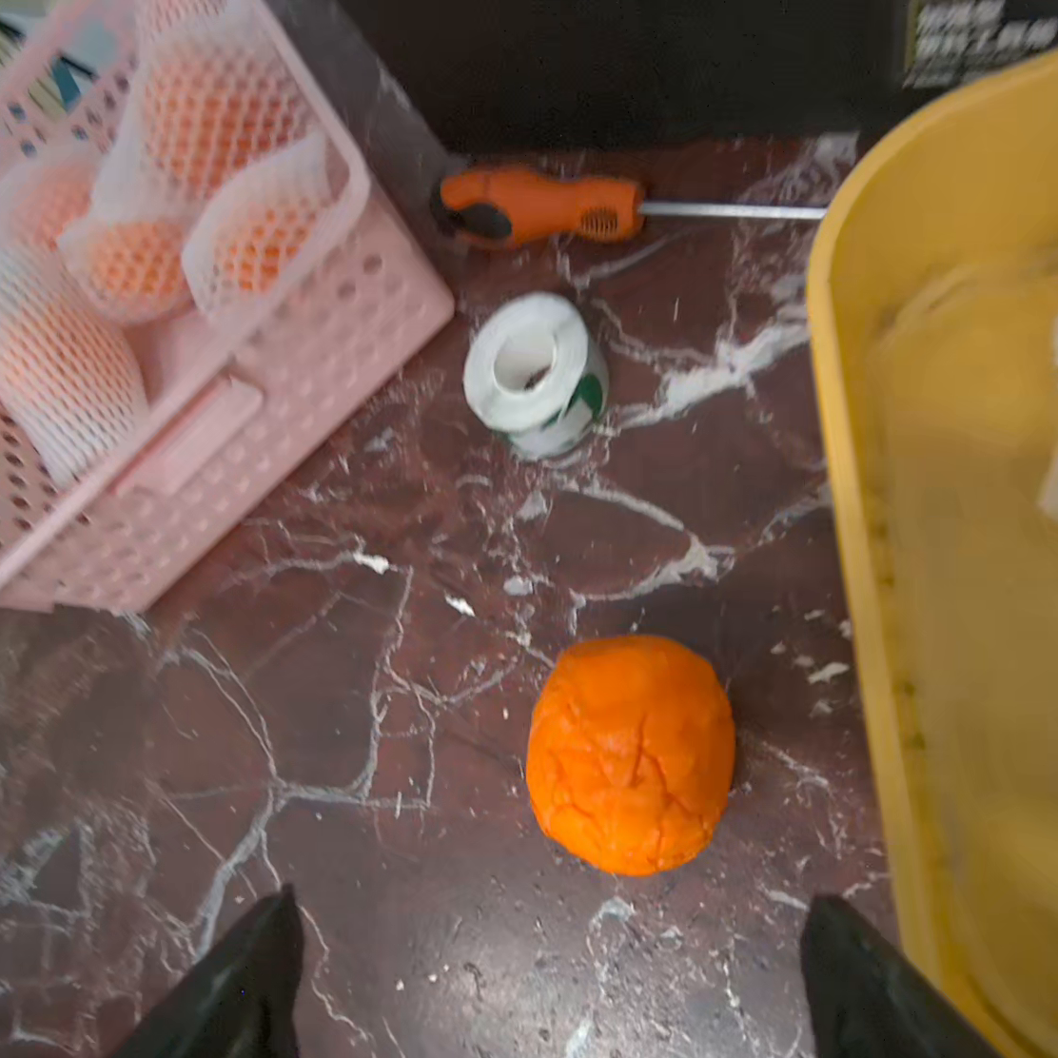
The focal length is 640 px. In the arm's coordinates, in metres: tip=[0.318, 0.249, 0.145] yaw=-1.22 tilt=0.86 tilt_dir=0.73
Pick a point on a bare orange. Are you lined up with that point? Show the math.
Bare orange: at (632, 752)
Where the gripper would land if lowered straight down: (679, 866)
Gap right in the image ~ -0.007 m
Gap up in the image ~ 0.027 m
Image right, in the arm's axes = (cos(yaw), sin(yaw)) = (cos(-1.22), sin(-1.22)) = (0.344, -0.939)
Image up, in the arm's axes = (-sin(yaw), cos(yaw)) = (0.939, 0.344)
Move = gap right * image right + gap up * image up = -0.007 * (0.344, -0.939) + 0.027 * (0.939, 0.344) = (0.023, 0.016) m
New position = tip + move = (0.318, 0.249) + (0.023, 0.016) = (0.341, 0.265) m
Length of the move = sqrt(0.023**2 + 0.016**2) = 0.028 m
Lined up (within 0.02 m)? 0.028 >= 0.02, so no
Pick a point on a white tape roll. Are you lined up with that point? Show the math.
White tape roll: at (533, 372)
Where the gripper would land if lowered straight down: (679, 866)
Gap right in the image ~ -0.052 m
Gap up in the image ~ 0.165 m
Image right, in the arm's axes = (cos(yaw), sin(yaw)) = (cos(-1.22), sin(-1.22)) = (0.344, -0.939)
Image up, in the arm's axes = (-sin(yaw), cos(yaw)) = (0.939, 0.344)
Move = gap right * image right + gap up * image up = -0.052 * (0.344, -0.939) + 0.165 * (0.939, 0.344) = (0.137, 0.106) m
New position = tip + move = (0.318, 0.249) + (0.137, 0.106) = (0.455, 0.355) m
Length of the move = sqrt(0.137**2 + 0.106**2) = 0.173 m
Lined up (within 0.02 m)? 0.173 >= 0.02, so no
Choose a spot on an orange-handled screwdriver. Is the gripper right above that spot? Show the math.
Orange-handled screwdriver: at (542, 207)
Where the gripper would land if lowered straight down: (679, 866)
Gap right in the image ~ -0.047 m
Gap up in the image ~ 0.239 m
Image right, in the arm's axes = (cos(yaw), sin(yaw)) = (cos(-1.22), sin(-1.22)) = (0.344, -0.939)
Image up, in the arm's axes = (-sin(yaw), cos(yaw)) = (0.939, 0.344)
Move = gap right * image right + gap up * image up = -0.047 * (0.344, -0.939) + 0.239 * (0.939, 0.344) = (0.208, 0.126) m
New position = tip + move = (0.318, 0.249) + (0.208, 0.126) = (0.526, 0.375) m
Length of the move = sqrt(0.208**2 + 0.126**2) = 0.243 m
Lined up (within 0.02 m)? 0.243 >= 0.02, so no
